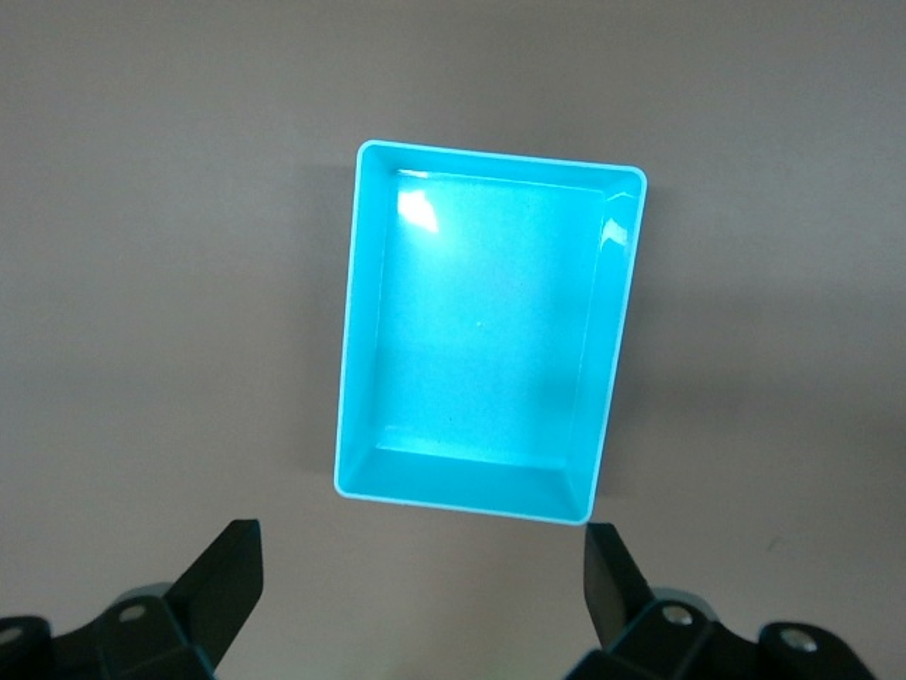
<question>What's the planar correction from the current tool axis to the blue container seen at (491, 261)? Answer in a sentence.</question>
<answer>Go 0.045 m right and 0.114 m up.</answer>
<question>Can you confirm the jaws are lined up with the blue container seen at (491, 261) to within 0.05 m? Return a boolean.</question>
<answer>False</answer>
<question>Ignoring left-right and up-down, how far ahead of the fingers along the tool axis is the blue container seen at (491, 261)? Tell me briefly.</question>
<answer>Around 0.413 m to go.</answer>
